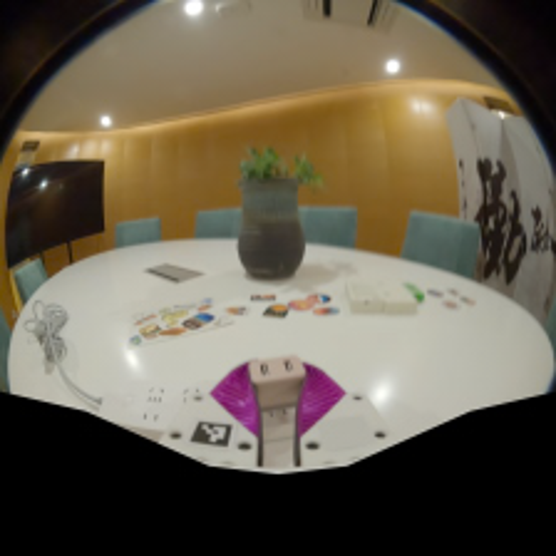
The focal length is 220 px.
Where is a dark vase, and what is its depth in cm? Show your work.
Pixel: (271, 244)
Edges: (271, 179), (271, 276)
Apparent size = 276 − 179 = 97 px
True size ≈ 26.0 cm
Depth = focal length × true size ÷ apparent size = 220 × 26.0 ÷ 97 = 59.0 cm
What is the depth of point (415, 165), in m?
1.78
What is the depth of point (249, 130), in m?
2.67
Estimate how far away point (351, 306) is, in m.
0.41
